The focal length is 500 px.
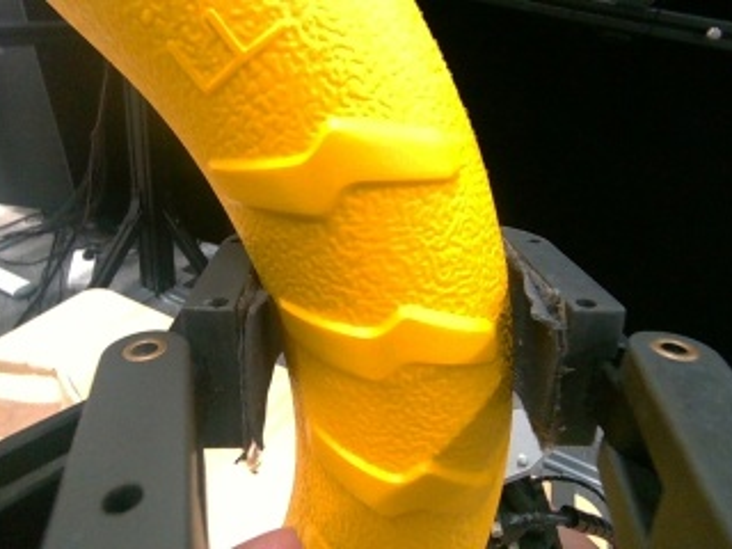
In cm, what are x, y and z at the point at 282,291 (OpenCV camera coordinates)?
(-1.4, 0.3, 8.5)

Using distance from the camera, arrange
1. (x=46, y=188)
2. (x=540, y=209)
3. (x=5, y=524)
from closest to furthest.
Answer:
(x=5, y=524), (x=540, y=209), (x=46, y=188)

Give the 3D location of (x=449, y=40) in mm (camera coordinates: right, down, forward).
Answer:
(157, -444, 942)

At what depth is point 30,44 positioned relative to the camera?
40.17 inches

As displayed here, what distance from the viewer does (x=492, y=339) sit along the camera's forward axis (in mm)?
88

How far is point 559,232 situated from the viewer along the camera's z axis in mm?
1036

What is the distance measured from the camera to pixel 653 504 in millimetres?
69

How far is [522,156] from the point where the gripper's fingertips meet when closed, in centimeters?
96.4

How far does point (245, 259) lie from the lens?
9.5 centimetres

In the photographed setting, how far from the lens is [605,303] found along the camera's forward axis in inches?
3.18

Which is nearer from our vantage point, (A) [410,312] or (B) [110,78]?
(A) [410,312]

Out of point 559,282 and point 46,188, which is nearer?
point 559,282

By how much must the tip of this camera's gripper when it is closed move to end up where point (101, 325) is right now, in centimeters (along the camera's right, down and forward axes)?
(-29.9, 6.2, 43.9)

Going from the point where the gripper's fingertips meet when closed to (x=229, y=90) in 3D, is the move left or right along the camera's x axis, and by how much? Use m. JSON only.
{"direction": "left", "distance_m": 0.021}

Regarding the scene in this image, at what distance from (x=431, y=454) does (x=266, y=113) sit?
0.06m

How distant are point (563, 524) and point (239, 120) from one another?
29.1 cm

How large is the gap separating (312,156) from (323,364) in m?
0.04

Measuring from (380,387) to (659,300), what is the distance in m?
1.11

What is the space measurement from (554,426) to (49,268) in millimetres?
1978

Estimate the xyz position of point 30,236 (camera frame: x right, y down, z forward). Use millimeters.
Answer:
(-1280, -144, 1843)

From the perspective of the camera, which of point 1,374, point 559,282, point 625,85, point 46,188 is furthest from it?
point 46,188

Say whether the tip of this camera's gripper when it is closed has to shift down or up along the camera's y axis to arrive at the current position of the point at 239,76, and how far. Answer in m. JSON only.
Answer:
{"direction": "up", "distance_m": 0.024}

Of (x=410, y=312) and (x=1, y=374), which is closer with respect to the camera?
(x=410, y=312)

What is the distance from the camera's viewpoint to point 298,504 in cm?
10.3

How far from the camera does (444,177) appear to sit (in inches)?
3.04

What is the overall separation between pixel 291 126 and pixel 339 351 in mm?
36

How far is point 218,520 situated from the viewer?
0.38 m
